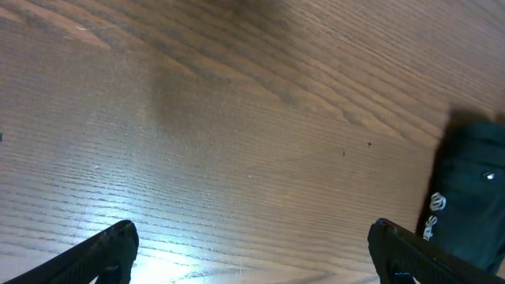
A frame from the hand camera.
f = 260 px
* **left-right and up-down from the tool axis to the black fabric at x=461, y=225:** Right by 25.6 centimetres, down by 15.7 centimetres
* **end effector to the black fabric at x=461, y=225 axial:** 16.6 centimetres
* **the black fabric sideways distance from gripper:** Right by 25.6 centimetres
